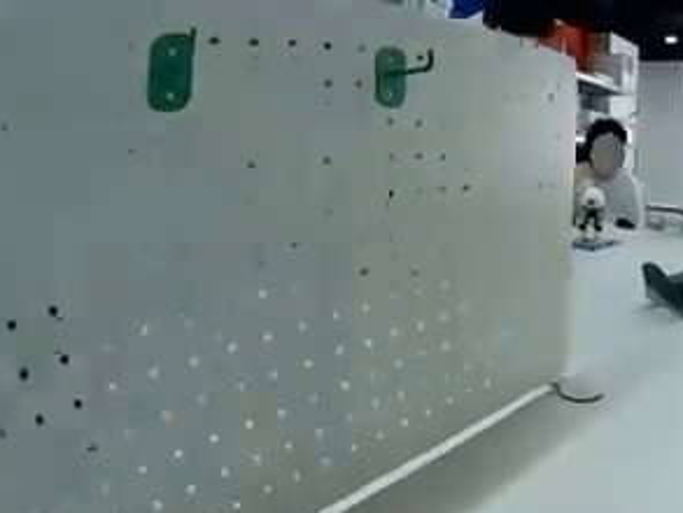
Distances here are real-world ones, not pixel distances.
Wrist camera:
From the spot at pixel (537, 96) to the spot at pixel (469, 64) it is 95 mm.
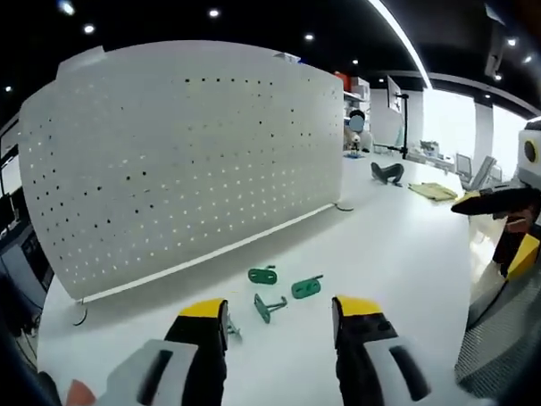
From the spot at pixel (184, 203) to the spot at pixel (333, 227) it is 320 mm.
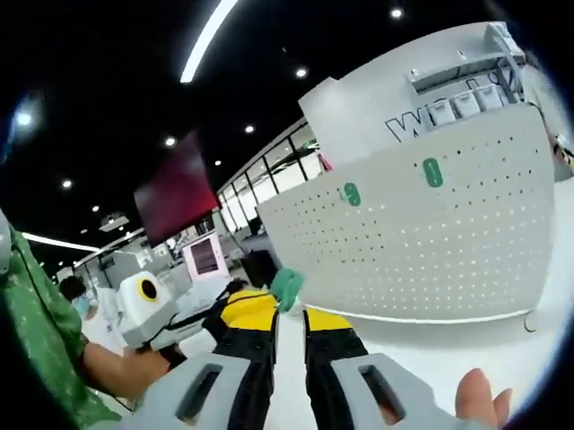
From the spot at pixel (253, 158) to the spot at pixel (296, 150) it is 1444 mm.
